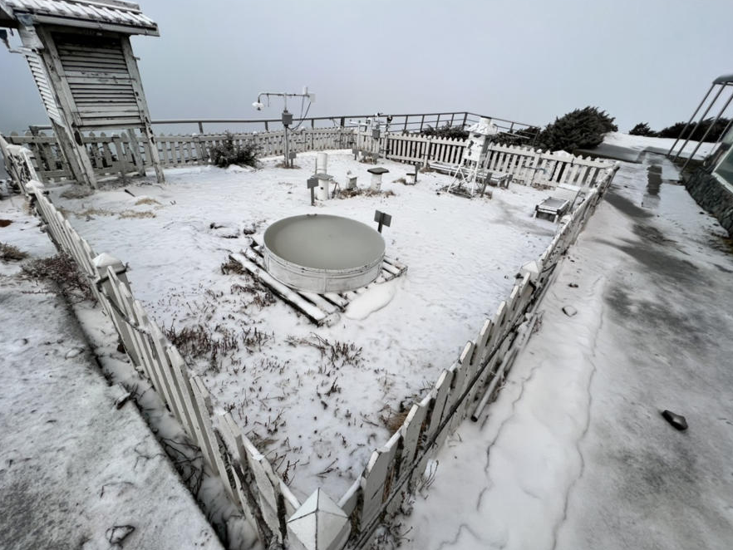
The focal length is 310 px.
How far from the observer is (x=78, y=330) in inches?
121

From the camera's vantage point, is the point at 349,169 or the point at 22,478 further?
the point at 349,169

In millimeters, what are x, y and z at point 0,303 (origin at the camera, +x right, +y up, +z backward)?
(-3913, -308, -3286)

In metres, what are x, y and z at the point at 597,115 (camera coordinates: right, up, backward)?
(13.88, 9.62, -19.04)

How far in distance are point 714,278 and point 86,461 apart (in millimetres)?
9287

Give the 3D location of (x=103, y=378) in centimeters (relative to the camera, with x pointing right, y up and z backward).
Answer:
(-224, -88, -261)

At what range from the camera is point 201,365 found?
327 cm

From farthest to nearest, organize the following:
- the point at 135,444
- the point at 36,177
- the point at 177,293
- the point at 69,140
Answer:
the point at 69,140, the point at 36,177, the point at 177,293, the point at 135,444

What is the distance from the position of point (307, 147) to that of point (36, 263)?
11.8 metres

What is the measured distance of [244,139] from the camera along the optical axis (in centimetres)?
1148

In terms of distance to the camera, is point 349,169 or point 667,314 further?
point 349,169

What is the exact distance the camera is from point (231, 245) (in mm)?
5871

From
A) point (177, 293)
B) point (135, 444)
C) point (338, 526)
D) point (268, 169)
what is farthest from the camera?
point (268, 169)

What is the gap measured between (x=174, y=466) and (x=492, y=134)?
995 cm

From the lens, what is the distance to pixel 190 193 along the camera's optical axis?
831 cm

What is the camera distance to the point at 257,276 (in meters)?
4.72

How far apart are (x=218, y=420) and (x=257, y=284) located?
336cm

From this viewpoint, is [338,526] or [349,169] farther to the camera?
[349,169]

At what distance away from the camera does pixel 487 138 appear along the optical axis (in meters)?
9.07

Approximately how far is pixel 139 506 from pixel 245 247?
4470 mm

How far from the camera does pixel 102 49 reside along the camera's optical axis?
7.02m

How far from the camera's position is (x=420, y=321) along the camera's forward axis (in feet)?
14.2

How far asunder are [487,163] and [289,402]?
40.1 feet
